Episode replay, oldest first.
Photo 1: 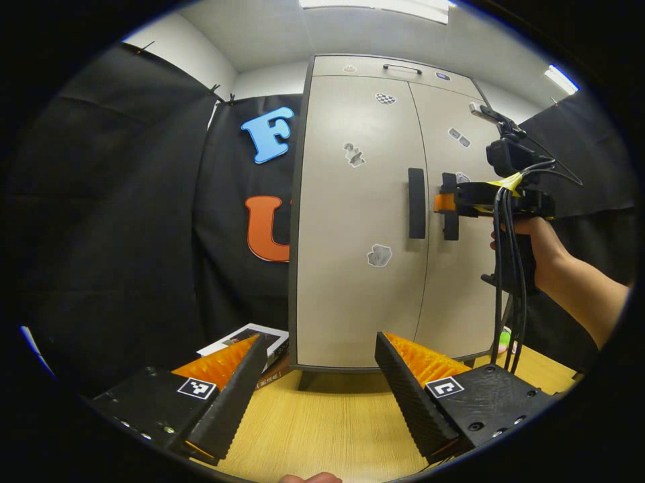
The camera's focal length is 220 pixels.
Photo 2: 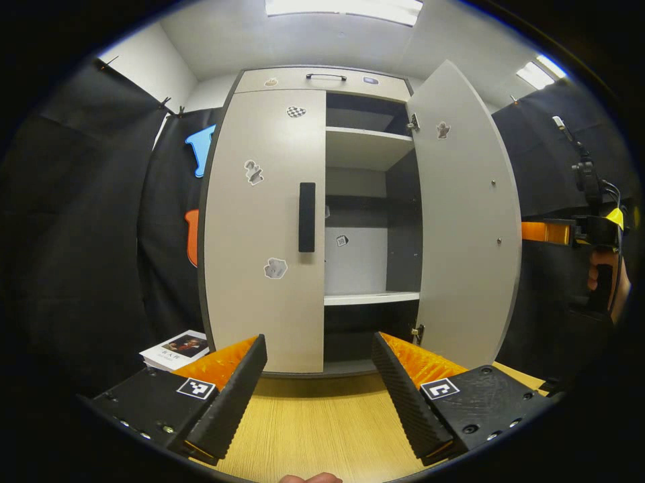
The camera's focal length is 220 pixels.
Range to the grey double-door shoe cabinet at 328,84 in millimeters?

Estimated at 421 mm.

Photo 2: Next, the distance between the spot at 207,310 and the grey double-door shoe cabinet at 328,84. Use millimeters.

Around 682 mm, point to point.

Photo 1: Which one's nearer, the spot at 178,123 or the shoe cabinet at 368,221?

the shoe cabinet at 368,221

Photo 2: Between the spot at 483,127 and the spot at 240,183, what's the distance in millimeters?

Approximately 450 mm.

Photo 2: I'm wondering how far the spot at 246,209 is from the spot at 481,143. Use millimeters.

About 435 mm apart.

